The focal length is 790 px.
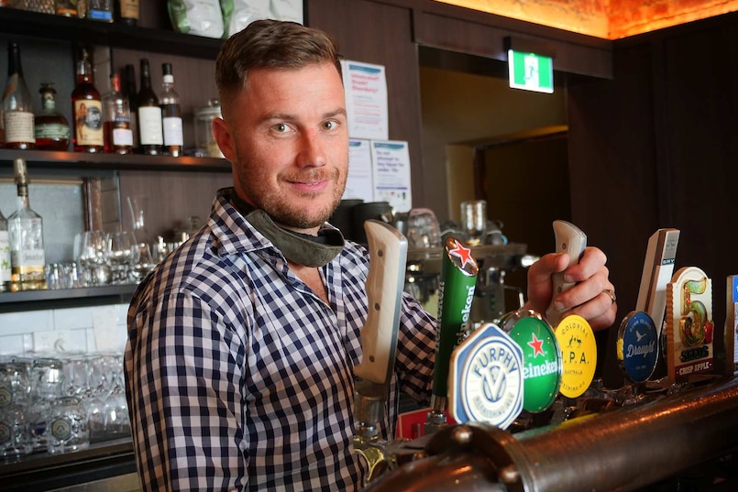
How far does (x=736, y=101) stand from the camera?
15.1ft

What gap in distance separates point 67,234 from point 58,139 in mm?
397

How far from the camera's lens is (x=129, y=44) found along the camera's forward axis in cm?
299

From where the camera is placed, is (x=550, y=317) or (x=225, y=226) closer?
(x=550, y=317)

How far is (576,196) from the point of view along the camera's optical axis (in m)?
5.43

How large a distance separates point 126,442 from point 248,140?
1575 mm

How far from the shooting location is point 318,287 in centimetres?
144

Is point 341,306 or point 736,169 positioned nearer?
point 341,306

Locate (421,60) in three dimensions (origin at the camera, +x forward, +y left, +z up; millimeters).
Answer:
(4350, -287, 1022)

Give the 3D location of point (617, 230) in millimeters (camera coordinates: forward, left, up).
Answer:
(5188, -1632, 102)

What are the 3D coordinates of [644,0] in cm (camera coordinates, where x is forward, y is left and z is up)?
(505, -176, 157)

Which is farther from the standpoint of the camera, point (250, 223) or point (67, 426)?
point (67, 426)

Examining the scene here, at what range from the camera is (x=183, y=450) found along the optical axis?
103 centimetres

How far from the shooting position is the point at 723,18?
4588 mm

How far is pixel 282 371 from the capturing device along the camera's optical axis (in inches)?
48.4

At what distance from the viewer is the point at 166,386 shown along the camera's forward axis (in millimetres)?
1057

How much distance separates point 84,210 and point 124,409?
81cm

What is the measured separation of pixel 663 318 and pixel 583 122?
15.0 ft

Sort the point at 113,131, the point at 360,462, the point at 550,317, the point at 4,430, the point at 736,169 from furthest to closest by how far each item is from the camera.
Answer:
the point at 736,169 > the point at 113,131 > the point at 4,430 > the point at 360,462 > the point at 550,317

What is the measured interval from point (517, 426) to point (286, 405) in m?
0.50

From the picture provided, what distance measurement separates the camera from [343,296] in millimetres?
1448

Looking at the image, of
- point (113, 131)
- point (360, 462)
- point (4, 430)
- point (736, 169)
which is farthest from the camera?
point (736, 169)

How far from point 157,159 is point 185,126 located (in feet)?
1.13
